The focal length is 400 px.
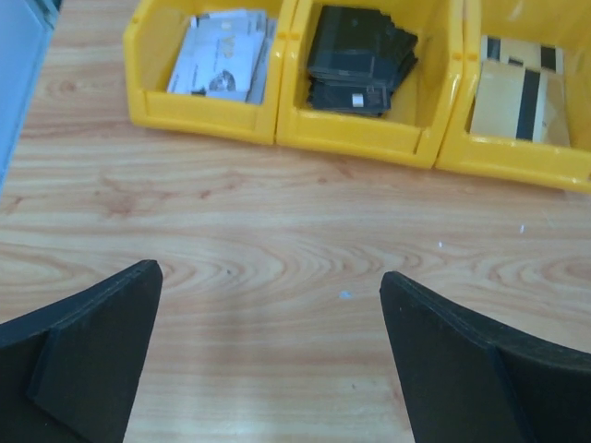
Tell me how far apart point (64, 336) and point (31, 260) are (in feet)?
0.855

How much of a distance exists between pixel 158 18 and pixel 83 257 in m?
0.201

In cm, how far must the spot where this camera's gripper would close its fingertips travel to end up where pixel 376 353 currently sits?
15.7

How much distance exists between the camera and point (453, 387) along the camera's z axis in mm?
93

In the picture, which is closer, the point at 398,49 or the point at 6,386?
the point at 6,386

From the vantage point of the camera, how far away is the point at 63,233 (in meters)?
0.304

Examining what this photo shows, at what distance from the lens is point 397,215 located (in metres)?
0.315

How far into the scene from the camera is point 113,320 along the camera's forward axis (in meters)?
0.112

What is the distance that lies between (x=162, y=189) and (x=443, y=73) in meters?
0.228

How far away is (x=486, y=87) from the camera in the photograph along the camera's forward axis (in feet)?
1.138

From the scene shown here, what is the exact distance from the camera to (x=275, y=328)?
0.279m

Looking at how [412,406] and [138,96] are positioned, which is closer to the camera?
[412,406]

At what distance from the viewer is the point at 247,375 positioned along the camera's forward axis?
0.872 feet

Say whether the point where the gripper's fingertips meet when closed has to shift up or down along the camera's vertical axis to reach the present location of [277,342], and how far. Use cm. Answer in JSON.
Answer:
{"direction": "down", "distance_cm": 6.4}

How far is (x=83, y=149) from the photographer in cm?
33.5

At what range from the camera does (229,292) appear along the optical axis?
0.288m

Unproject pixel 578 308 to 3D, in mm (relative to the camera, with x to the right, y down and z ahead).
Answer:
(196, 61, 288)

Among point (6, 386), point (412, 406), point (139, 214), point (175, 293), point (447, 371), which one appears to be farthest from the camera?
point (139, 214)

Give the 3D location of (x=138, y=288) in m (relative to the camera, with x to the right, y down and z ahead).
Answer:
(-0.056, 0.024, 0.137)

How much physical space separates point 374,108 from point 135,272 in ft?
0.823

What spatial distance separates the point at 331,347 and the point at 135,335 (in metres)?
0.168

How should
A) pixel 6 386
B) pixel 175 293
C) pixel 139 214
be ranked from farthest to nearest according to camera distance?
pixel 139 214, pixel 175 293, pixel 6 386

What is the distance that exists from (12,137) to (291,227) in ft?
0.931

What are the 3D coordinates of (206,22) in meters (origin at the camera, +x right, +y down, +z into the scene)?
(-0.083, -0.185, 0.365)

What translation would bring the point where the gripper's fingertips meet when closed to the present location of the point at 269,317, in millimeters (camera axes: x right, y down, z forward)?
(-7, 48, 133)

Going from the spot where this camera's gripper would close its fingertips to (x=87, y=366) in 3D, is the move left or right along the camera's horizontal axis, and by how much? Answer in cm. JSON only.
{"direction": "left", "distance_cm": 4.1}
